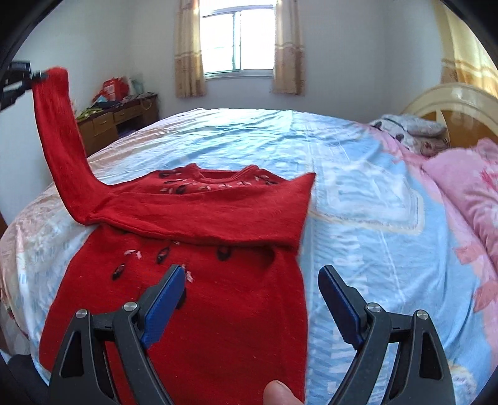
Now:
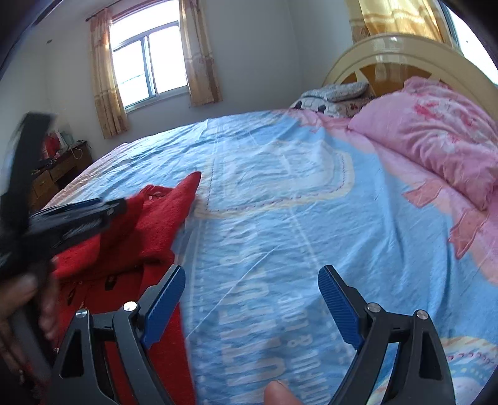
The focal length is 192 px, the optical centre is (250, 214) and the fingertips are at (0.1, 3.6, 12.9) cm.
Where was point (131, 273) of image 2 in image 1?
[250, 251]
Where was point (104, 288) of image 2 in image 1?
[217, 257]
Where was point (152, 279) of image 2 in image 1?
[283, 263]
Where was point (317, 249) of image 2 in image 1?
[398, 271]
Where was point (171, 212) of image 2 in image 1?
[299, 205]
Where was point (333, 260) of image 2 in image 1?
[407, 282]
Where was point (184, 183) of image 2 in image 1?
[304, 180]
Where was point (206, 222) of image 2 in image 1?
[316, 221]
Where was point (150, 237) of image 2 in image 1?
[280, 223]
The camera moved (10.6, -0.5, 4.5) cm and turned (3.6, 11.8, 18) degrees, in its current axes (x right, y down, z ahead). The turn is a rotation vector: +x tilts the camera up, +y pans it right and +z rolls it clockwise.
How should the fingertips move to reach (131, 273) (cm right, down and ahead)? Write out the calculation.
In image 1: (250, 251)
Lens distortion: too large to triangulate
Depth by eye ≈ 17.9 cm
Right of the camera ≈ -13.5 cm
Down from the camera ≈ 6.7 cm
Offset = (right, down, depth) - fingertips = (-13.5, 6.7, 17.9) - (0.1, 3.6, 12.9) = (-13.6, 3.1, 5.0) cm
Would closing now pinch that exact spot? no
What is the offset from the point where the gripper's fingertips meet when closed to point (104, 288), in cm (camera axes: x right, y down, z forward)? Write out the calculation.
In image 1: (217, 257)
Lens distortion: too large to triangulate
Depth by eye ≈ 16.3 cm
Right of the camera ≈ -17.0 cm
Down from the camera ≈ 8.6 cm
Offset = (right, down, depth) - fingertips = (-17.0, 8.6, 16.3) - (0.1, 3.6, 12.9) = (-17.1, 5.0, 3.4) cm
Would closing now pinch that exact spot? no
